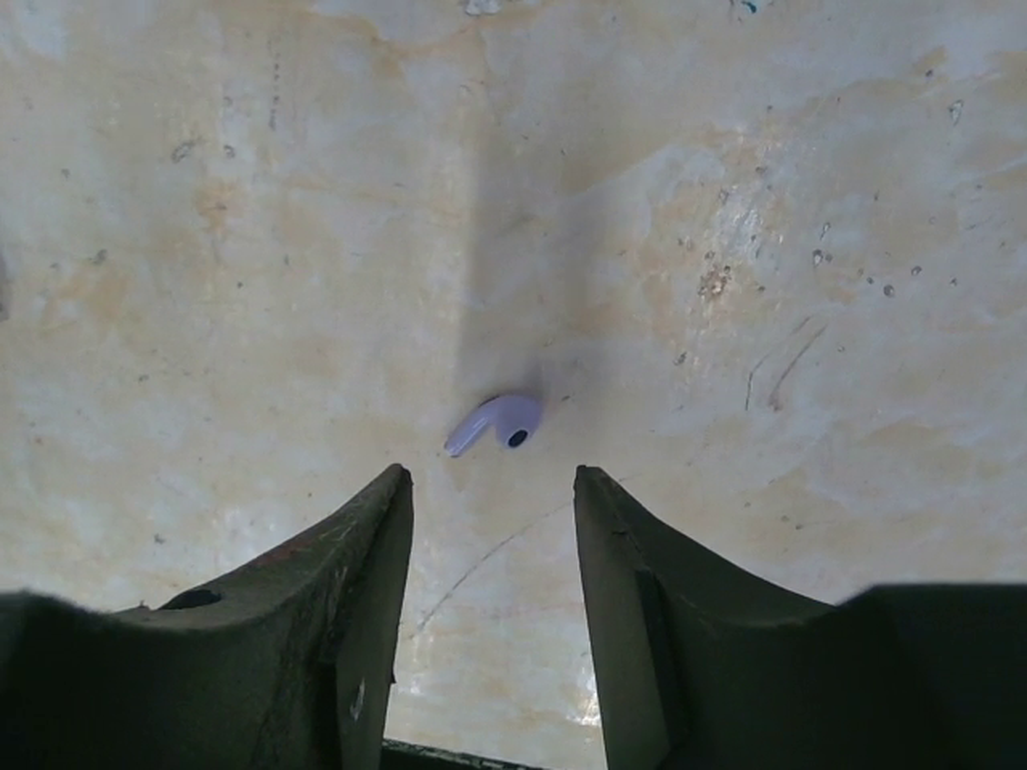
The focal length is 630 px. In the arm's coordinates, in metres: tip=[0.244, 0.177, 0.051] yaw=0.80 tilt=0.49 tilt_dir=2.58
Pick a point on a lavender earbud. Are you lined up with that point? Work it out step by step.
Lavender earbud: pixel (515, 416)
Where the gripper would land: (512, 416)
Gap right in the image ≈ 0.001 m
Gap up in the image ≈ 0.000 m
Image right, in the arm's axes = (cos(yaw), sin(yaw)) = (cos(0.80), sin(0.80)) = (0.697, 0.717)
Image up, in the arm's axes = (-sin(yaw), cos(yaw)) = (-0.717, 0.697)
Move = gap right × image right + gap up × image up = 0.001 × (0.697, 0.717) + 0.000 × (-0.717, 0.697) = (0.001, 0.001) m
New position = tip + move = (0.244, 0.177) + (0.001, 0.001) = (0.245, 0.178) m
Distance to move = √(0.001² + 0.001²) = 0.001 m
Lined up (within 0.02 m)? 0.001 < 0.02, so yes
